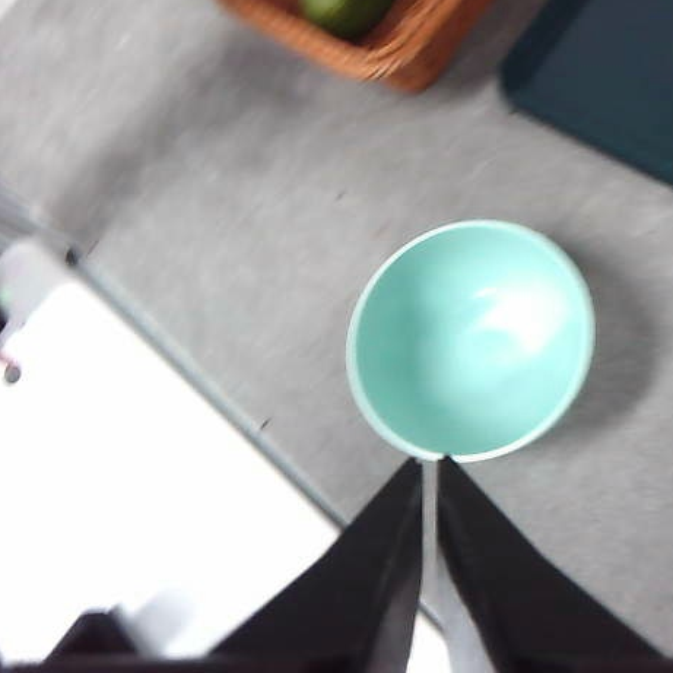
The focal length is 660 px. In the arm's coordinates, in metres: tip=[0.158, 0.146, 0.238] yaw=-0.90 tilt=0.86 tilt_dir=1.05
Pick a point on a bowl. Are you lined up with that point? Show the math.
Bowl: pixel (472, 339)
Spot straight below the gripper: (607, 560)
Offset right in the picture ~ -0.059 m
Offset up in the picture ~ 0.115 m
Picture right, in the arm's axes = (cos(yaw), sin(yaw)) = (cos(-0.90), sin(-0.90)) = (0.622, -0.783)
Picture up, in the arm's axes = (-sin(yaw), cos(yaw)) = (0.783, 0.622)
Move = offset right * picture right + offset up * picture up = -0.059 * (0.622, -0.783) + 0.115 * (0.783, 0.622) = (0.053, 0.118) m
Goal = tip + move = (0.158, 0.146) + (0.053, 0.118) = (0.211, 0.264) m
Length of the move = sqrt(0.053**2 + 0.118**2) = 0.129 m
Lined up (within 0.02 m)? 0.129 >= 0.02, so no
